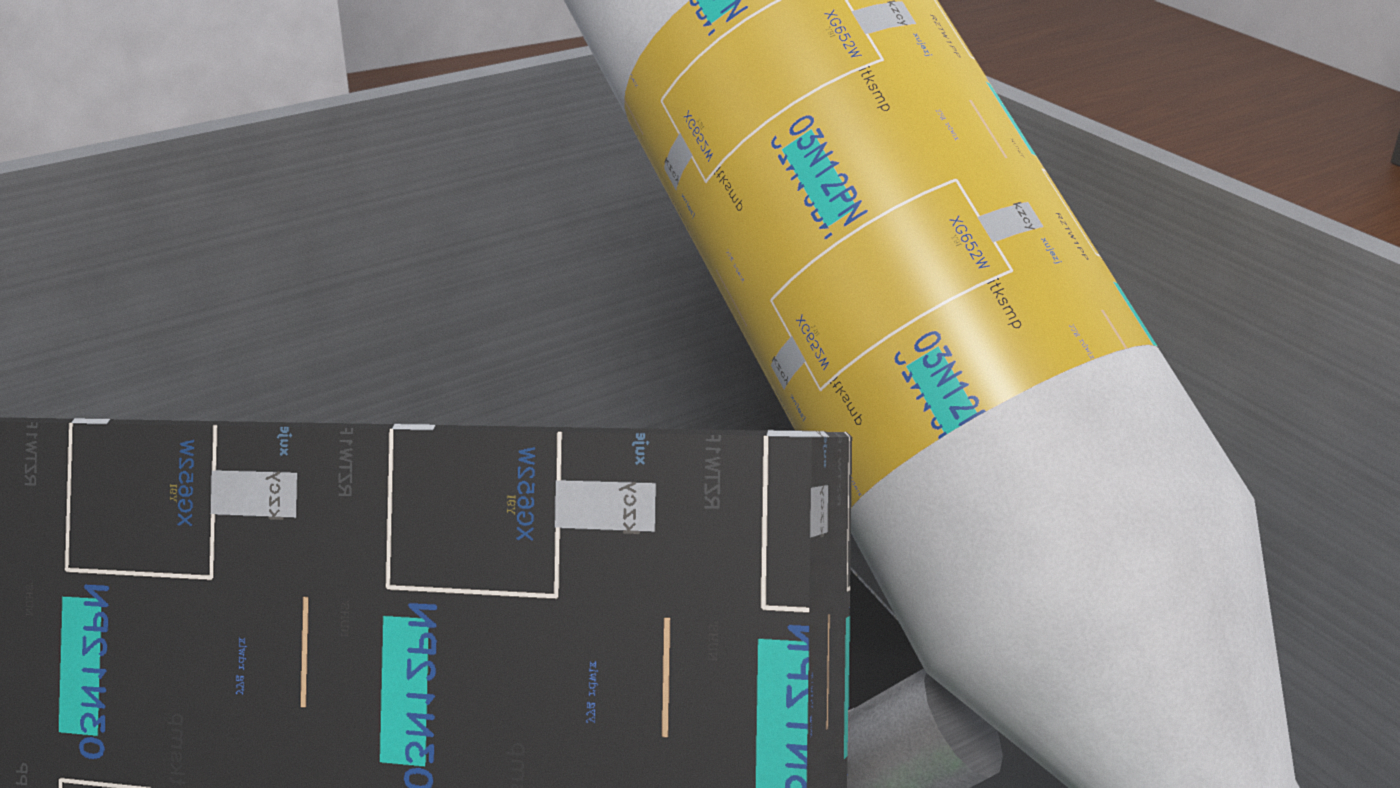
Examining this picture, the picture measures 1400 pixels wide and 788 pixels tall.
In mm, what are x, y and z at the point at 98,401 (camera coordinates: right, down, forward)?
(-170, 2, 404)

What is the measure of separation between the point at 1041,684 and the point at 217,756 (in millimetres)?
150

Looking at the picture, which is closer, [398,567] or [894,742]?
[398,567]

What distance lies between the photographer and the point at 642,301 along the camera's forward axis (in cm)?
50.1

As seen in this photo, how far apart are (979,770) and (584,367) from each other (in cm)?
23.8

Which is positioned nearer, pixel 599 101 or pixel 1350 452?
pixel 1350 452

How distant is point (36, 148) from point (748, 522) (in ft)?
5.383

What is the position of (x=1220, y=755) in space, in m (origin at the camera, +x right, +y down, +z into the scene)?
(0.097, 0.068, 0.268)

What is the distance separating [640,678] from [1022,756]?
23.2 centimetres

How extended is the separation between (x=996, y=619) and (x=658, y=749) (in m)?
0.080

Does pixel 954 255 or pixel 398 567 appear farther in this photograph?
pixel 954 255

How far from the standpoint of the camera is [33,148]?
163.7cm

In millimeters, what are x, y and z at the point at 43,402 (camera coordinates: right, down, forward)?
(-181, 2, 395)

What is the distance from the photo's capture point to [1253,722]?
0.270 meters

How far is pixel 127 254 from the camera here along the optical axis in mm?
390

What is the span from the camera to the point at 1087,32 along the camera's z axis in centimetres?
300.5

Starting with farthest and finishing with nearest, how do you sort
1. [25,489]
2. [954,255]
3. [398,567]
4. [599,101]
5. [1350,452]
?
[599,101] → [1350,452] → [954,255] → [25,489] → [398,567]

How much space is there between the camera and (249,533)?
24.5 centimetres

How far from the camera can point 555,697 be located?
0.749 feet

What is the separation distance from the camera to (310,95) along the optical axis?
1796 mm

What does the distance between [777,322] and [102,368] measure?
0.209 meters

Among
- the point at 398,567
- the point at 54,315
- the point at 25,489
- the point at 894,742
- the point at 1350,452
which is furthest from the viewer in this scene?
the point at 54,315

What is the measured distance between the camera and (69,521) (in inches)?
10.08
